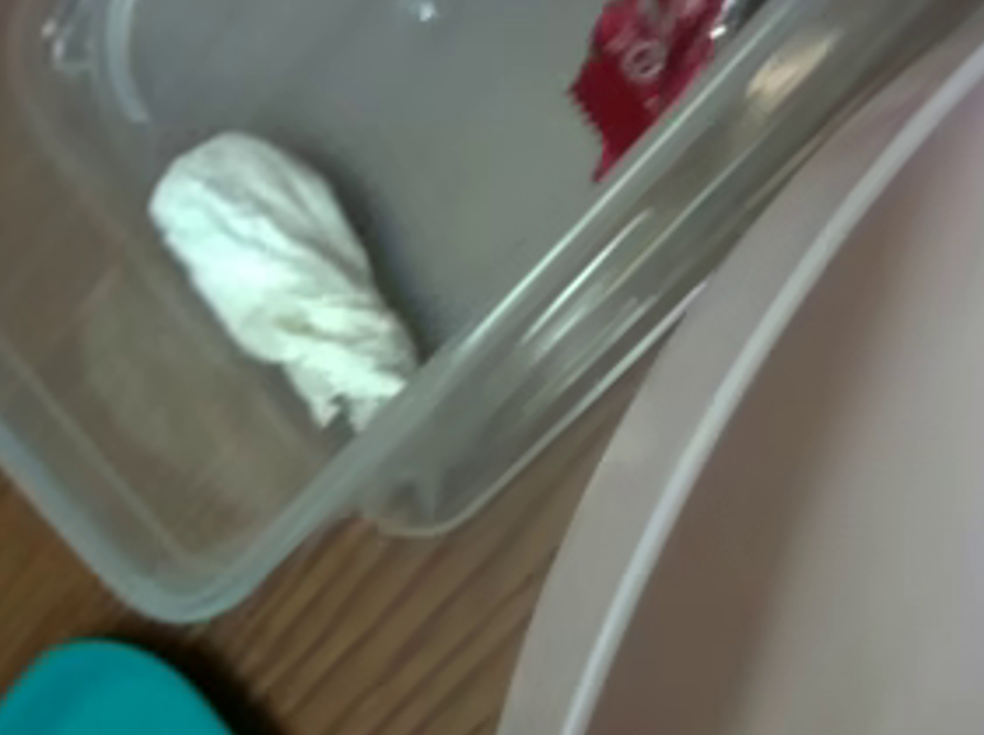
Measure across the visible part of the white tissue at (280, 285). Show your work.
Physical size ≈ 3.9 cm
Edge pixels: (222, 323), (355, 238)
Size in pixels = sqrt((355 - 222)^2 + (323 - 238)^2) = 158 px
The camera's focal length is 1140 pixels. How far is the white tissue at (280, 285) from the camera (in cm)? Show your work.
Distance = focal length * physical size / size in pixels = 1140 * 3.9 / 158 = 28.1 cm
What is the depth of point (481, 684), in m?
0.310
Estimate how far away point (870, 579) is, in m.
0.116
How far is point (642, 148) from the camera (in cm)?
16.5
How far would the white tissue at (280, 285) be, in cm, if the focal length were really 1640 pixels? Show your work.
Distance = focal length * physical size / size in pixels = 1640 * 3.9 / 158 = 40.5 cm
